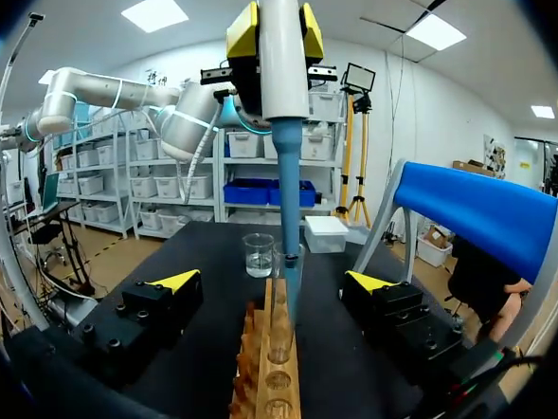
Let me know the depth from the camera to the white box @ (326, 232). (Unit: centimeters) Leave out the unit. 51.5
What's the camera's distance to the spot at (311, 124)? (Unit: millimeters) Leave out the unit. 1971
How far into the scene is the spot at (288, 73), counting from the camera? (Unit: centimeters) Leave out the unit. 8.0
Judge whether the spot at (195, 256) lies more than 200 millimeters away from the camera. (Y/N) Y.
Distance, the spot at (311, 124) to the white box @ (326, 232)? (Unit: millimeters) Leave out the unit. 1757
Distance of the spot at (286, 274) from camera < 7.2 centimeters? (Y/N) N.
